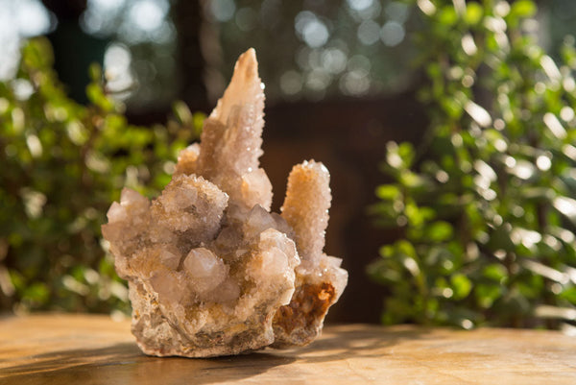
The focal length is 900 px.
Give the depth of the spirit quartz specimen relative to the camera. Report lengths in m.
0.297 m
Say how far point (179, 319) is from the spirit quartz specimen at (226, 242). Report lengths in m.
0.030 m
Depth to point (308, 251), please. Report lengths in m.
0.310 m
I'd like to know the distance between point (308, 251) and point (204, 165). Report lengths in m.
0.049 m
is the camera less than 0.41 m away from point (214, 152)
yes
